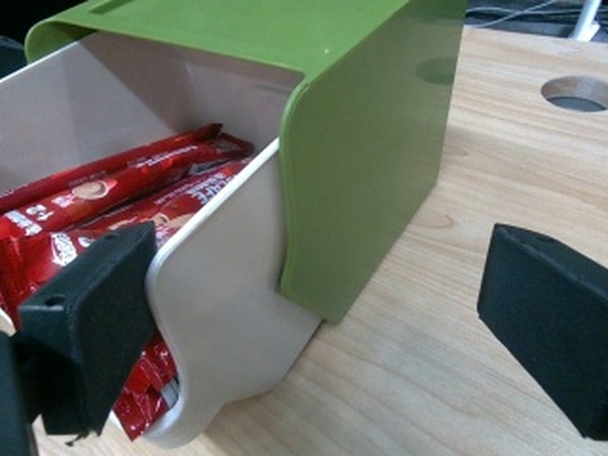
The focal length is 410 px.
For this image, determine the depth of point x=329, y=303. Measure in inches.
7.0 inches
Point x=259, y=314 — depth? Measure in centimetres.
13.9 centimetres
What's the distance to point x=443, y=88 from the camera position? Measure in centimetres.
20.1 centimetres
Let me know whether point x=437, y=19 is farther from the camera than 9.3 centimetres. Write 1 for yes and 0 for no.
1
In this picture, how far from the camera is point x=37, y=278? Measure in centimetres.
13.3 centimetres
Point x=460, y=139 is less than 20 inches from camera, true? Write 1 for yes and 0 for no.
1
